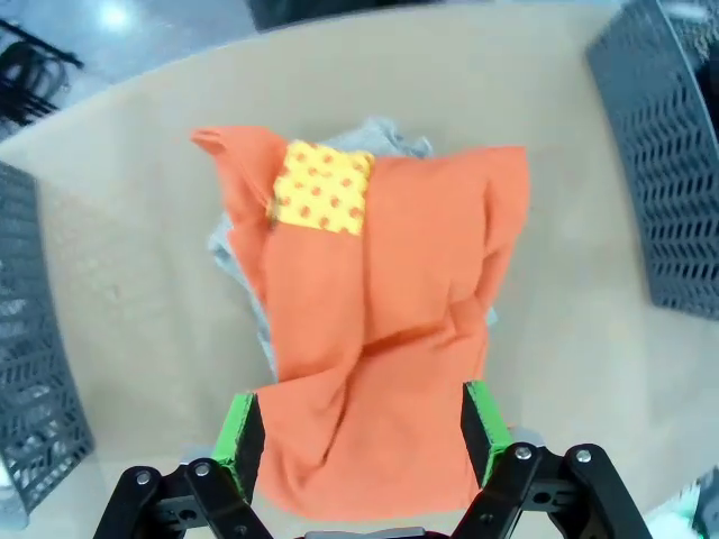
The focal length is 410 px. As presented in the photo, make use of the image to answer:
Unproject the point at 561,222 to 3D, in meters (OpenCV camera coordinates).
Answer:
(0.173, -0.041, 0.317)

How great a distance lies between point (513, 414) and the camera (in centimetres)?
31.7

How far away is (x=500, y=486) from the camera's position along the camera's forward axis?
8.4 cm

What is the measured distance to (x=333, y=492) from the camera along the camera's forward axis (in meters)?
0.244

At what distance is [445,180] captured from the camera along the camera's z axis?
0.700 ft

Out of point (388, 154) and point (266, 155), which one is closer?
point (266, 155)

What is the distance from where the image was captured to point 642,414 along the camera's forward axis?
1.066ft

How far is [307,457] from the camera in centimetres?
23.9

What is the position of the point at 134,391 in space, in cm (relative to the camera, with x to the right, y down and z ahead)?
(-19.4, 10.4, 30.3)

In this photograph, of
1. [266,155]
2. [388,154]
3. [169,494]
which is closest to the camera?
[169,494]

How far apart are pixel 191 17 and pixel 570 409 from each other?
1539mm

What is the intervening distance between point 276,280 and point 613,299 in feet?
0.974

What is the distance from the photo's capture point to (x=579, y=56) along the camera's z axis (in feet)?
1.041

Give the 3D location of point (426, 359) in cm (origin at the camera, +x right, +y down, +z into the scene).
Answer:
(4.1, 5.4, 23.9)

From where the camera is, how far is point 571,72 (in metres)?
0.317

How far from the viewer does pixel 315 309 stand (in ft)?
0.723

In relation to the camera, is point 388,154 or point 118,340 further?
point 118,340

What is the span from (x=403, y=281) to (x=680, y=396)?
367 mm

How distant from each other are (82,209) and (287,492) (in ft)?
0.951

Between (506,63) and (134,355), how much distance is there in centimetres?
41.2

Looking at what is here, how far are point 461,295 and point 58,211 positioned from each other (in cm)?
34.8

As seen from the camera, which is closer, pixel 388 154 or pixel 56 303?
pixel 388 154

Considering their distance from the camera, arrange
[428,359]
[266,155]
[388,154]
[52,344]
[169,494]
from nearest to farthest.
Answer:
[169,494]
[266,155]
[428,359]
[388,154]
[52,344]
